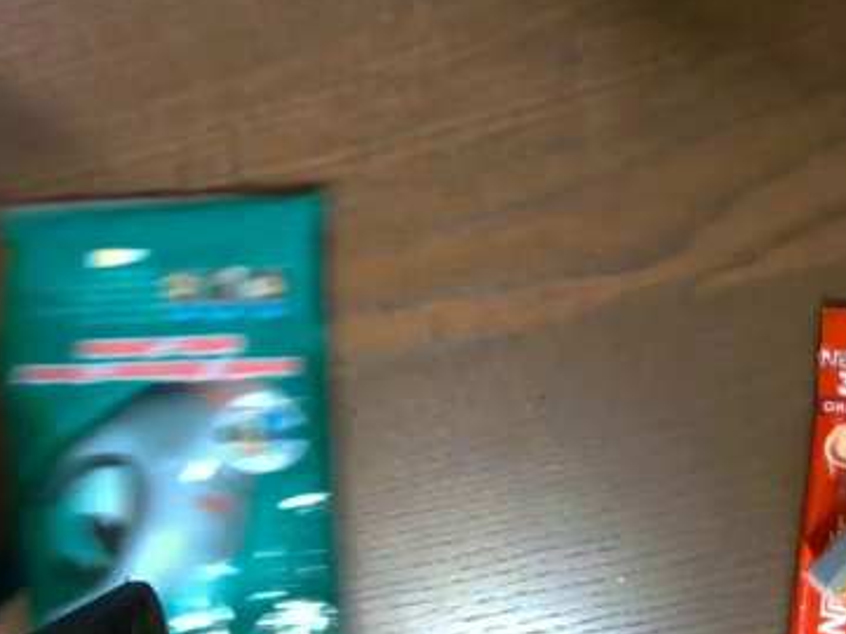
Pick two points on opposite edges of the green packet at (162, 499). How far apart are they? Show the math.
Actual span ~ 13.3 cm
Edges: (17, 509), (329, 489)
Apparent span = sqrt((329 - 17)**2 + (509 - 489)**2) = 313 px
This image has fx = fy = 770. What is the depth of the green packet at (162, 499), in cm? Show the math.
Distance = focal length * actual span / apparent span = 770 * 13.3 / 313 = 32.7 cm
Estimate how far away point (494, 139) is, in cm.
30.0
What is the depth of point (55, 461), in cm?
30.9
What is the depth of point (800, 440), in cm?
29.5
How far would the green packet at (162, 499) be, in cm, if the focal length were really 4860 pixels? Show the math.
Distance = focal length * actual span / apparent span = 4860 * 13.3 / 313 = 206.5 cm
